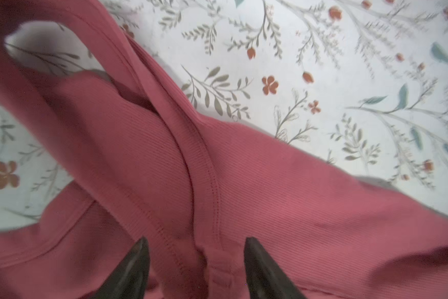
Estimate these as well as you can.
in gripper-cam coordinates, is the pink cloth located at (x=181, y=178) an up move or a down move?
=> Head up to aim at the pink cloth located at (x=181, y=178).
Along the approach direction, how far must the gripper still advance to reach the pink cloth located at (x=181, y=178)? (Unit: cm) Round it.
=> About 4 centimeters, forward only.
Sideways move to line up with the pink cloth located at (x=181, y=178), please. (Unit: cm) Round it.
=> Close to 1 centimeter to the left.
